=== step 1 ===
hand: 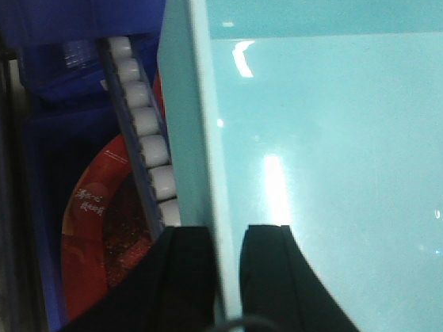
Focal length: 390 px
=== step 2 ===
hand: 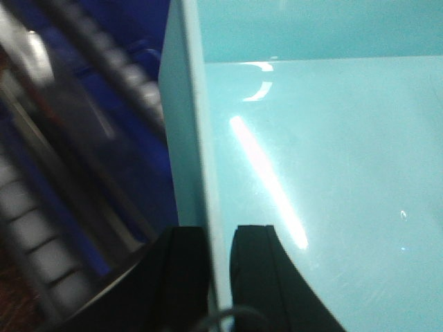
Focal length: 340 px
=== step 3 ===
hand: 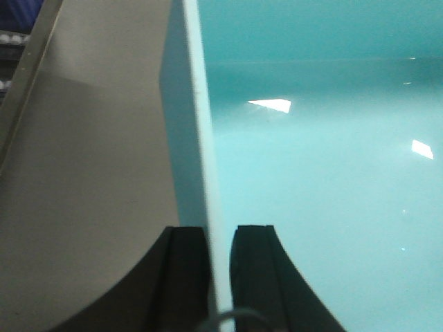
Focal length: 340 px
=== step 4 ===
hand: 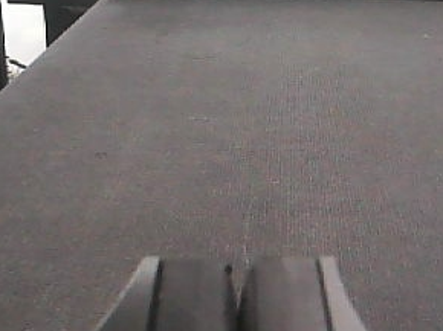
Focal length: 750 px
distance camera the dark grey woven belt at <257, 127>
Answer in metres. about 0.583 m
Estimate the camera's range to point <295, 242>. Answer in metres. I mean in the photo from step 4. about 0.435 m
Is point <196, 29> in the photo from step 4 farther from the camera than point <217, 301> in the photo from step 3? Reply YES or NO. YES
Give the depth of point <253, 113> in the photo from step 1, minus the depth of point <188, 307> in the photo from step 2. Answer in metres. 0.140 m
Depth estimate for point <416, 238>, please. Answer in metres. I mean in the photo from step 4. about 0.440 m
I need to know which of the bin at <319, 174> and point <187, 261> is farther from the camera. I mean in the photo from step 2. the bin at <319, 174>
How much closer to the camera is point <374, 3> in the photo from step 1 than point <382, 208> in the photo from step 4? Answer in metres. 0.253 m
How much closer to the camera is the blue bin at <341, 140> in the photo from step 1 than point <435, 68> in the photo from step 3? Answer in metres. 0.034 m
